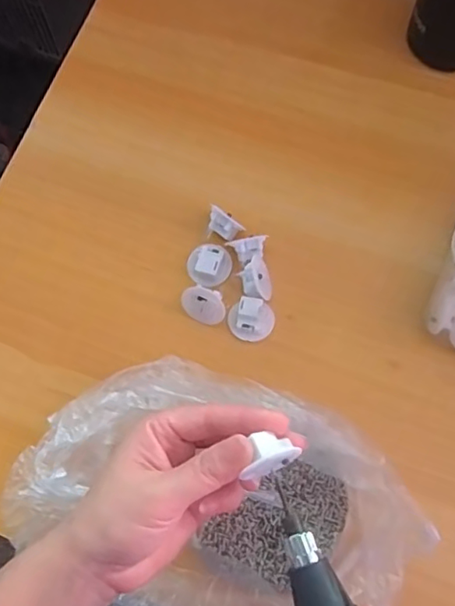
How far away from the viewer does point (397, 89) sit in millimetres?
505

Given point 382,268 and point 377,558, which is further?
point 382,268

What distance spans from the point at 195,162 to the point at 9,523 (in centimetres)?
31.2

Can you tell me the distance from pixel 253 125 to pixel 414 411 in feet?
0.898

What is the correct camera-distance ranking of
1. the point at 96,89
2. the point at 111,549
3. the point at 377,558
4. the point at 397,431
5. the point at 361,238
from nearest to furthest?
1. the point at 111,549
2. the point at 377,558
3. the point at 397,431
4. the point at 361,238
5. the point at 96,89

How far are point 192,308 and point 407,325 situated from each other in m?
0.154

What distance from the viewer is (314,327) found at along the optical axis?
16.17 inches

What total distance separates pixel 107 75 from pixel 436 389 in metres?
0.375

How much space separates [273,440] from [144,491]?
6.7cm

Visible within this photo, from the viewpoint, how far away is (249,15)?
21.19 inches

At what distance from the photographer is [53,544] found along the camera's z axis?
0.879 ft

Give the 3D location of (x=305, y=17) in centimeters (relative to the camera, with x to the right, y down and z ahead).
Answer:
(7.0, -25.4, 53.9)

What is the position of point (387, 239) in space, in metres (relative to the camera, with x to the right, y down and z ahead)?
(0.120, -0.046, 0.433)

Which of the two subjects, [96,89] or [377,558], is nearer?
[377,558]

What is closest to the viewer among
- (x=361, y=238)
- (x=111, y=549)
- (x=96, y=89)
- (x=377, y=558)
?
(x=111, y=549)

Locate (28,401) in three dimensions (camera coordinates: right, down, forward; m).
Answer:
(-0.146, 0.073, 0.400)

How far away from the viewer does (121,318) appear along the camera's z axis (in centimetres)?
41.7

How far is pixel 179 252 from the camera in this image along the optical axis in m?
0.438

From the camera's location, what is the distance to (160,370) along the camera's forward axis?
35.0cm

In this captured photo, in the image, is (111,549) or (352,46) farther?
(352,46)

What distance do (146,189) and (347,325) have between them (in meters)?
0.194

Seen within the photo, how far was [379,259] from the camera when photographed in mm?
424

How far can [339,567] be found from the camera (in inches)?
12.85
